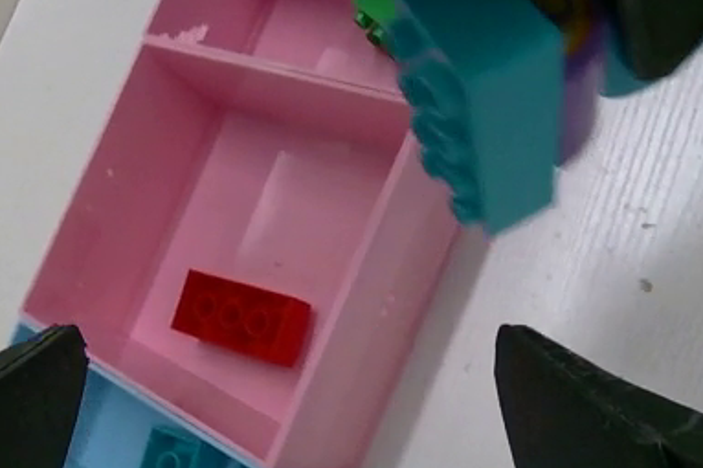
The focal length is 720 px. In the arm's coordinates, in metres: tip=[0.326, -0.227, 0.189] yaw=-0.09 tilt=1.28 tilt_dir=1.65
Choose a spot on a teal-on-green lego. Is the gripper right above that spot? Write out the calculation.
Teal-on-green lego: pixel (476, 50)
Spot straight below the gripper: (513, 429)
Offset right in the image ≈ 0.048 m, after correcting for the viewing angle (in raw pixels, the point is left of the landing spot)
Offset up in the image ≈ 0.047 m
Image right, in the arm's axes = (cos(yaw), sin(yaw)) = (cos(-0.09), sin(-0.09)) = (0.996, -0.090)
Image up, in the arm's axes = (-sin(yaw), cos(yaw)) = (0.090, 0.996)
Move = offset right × image right + offset up × image up = 0.048 × (0.996, -0.090) + 0.047 × (0.090, 0.996) = (0.052, 0.042) m
Goal = tip + move = (0.326, -0.227) + (0.052, 0.042) = (0.378, -0.185) m
Distance to move = √(0.052² + 0.042²) = 0.067 m
Lined up (within 0.02 m)? 0.067 ≥ 0.02, so no
